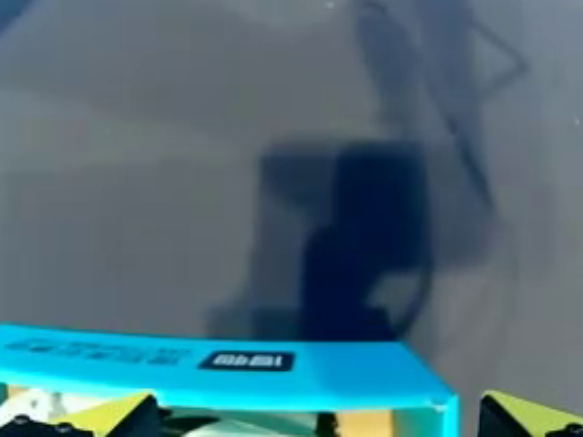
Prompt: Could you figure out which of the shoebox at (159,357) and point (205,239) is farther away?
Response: Point (205,239)

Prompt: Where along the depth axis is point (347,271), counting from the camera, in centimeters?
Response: 34.0 centimeters

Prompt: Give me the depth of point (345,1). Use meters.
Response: 0.364 meters

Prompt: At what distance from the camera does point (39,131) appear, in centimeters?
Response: 36.9 centimeters

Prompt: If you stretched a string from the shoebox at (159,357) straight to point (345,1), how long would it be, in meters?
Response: 0.326 meters

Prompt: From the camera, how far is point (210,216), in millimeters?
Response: 351 millimeters

